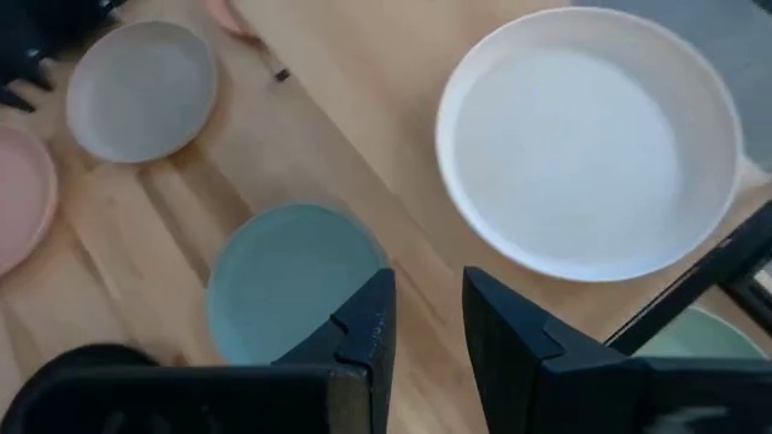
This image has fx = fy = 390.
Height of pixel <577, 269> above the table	1.6 cm
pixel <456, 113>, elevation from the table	1.5 cm
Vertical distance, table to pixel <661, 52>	2.0 cm
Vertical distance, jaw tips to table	15.0 cm
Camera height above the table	26.1 cm
